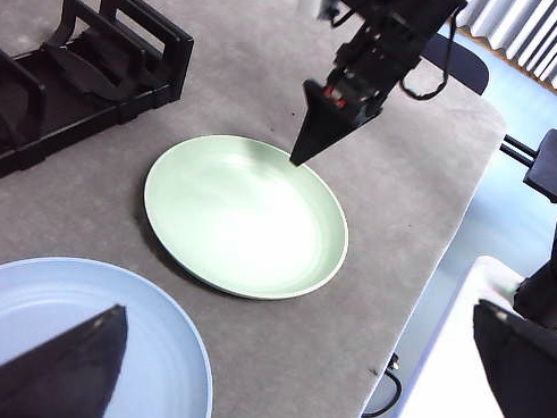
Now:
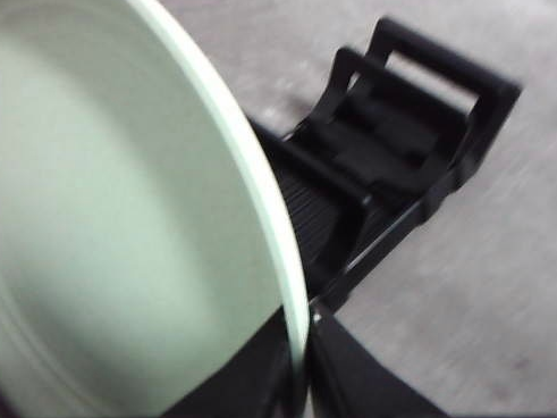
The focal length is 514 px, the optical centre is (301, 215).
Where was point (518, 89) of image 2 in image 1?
[191, 38]
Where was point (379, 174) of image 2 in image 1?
[92, 87]
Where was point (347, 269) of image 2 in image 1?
[44, 138]
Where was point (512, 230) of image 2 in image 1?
[187, 135]
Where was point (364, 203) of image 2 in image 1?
[41, 89]
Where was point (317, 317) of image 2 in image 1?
on the gripper
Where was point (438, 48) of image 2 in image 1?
[144, 5]
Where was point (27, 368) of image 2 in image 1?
out of view
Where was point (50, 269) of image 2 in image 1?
out of view
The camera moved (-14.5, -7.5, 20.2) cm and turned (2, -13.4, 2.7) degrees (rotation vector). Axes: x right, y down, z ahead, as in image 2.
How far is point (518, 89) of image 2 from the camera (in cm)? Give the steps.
In image 1: (191, 38)
Lens distortion: small
Corrected for the turn = (191, 38) rotated by (-2, 13.4, -2.7) degrees = (306, 64)
Shift in x = 306 - 518 = -212 px
Pixels from centre = 306 - 301 = 5 px
Depth = (focal length * move right - pixels from centre * move ahead) / shift = (514 * (-14.5) - 5 * 20.2) / (-212) = (-7453 - 101) / (-212) = -7554 / (-212) = 35.6 cm
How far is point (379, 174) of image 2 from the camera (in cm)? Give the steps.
In image 1: (92, 87)
Lens distortion: small
Corrected for the turn = (92, 87) rotated by (-2, 13.4, -2.7) degrees = (218, 120)
Shift in x = 218 - 379 = -161 px
Pixels from centre = 218 - 301 = -83 px
Depth = (focal length * move right - pixels from centre * move ahead) / shift = (514 * (-14.5) - (-83) * 20.2) / (-161) = (-7453 - (-1676.6)) / (-161) = -5776.4 / (-161) = 35.9 cm
